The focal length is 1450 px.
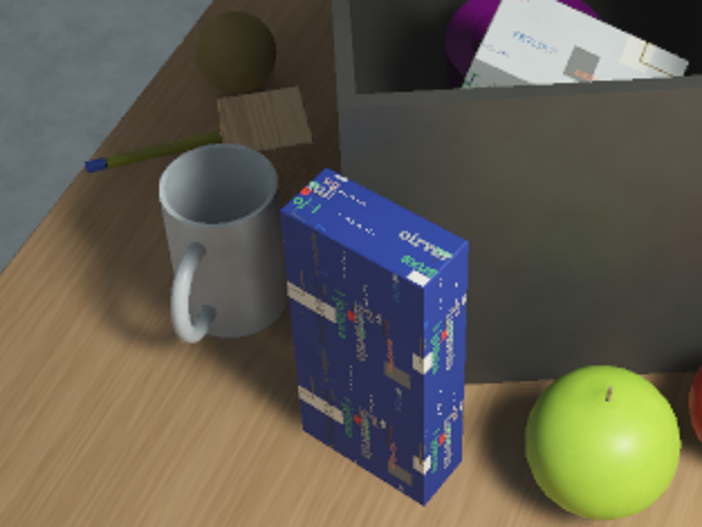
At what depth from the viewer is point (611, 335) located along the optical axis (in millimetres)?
805

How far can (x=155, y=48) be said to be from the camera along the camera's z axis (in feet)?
7.056

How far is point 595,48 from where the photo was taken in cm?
87.4

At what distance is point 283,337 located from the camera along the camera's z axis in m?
0.862

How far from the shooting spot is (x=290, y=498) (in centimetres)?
78.8

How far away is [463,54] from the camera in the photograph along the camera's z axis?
982 mm

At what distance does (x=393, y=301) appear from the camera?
0.669 meters

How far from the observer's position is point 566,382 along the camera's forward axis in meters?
0.749
